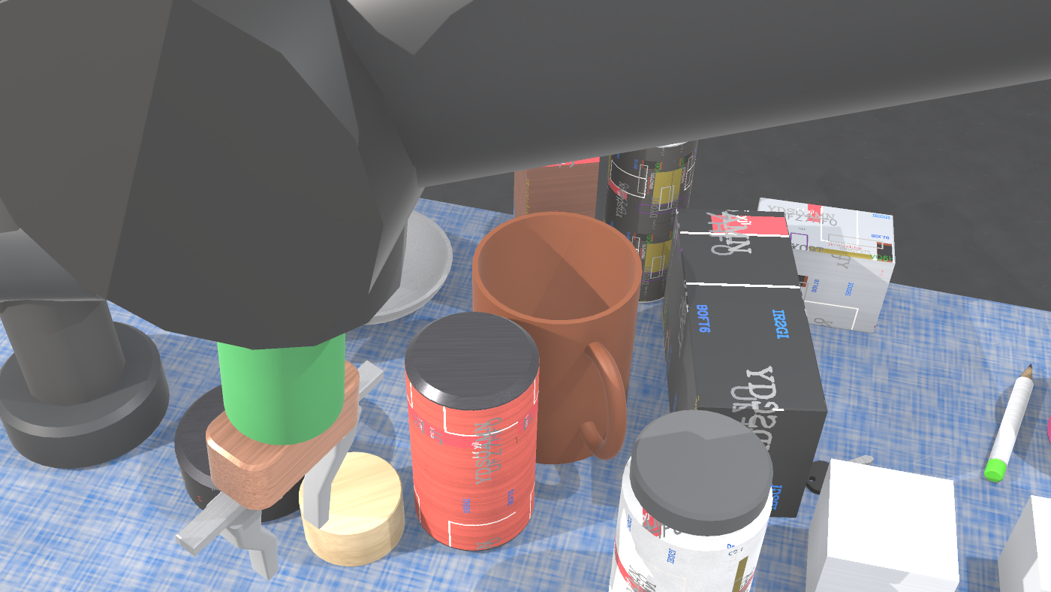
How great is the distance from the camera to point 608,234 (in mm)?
651

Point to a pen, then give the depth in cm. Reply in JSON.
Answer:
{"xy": [1010, 427], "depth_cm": 68.3}

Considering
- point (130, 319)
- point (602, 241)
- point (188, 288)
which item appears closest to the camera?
point (188, 288)

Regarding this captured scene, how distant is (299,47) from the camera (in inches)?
9.14

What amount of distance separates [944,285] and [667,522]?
1.77m

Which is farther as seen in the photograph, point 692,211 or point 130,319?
point 130,319

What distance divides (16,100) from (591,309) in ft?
1.54

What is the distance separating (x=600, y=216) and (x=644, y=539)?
1.75m

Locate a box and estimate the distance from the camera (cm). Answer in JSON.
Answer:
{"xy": [745, 337], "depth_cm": 61.9}

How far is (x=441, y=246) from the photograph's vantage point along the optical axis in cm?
77.4

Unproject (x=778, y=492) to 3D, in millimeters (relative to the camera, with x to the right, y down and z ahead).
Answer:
(137, 107, 629)

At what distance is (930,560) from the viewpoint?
55.2 cm

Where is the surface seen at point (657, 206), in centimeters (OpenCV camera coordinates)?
(8.1, -5.5, 70.9)

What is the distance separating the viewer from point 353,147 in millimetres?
239

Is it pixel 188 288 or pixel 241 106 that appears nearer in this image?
pixel 241 106

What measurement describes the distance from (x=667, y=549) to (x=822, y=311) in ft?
0.95

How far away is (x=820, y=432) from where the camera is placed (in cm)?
59.4

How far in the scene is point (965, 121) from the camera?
2.51 meters

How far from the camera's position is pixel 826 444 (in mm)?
684
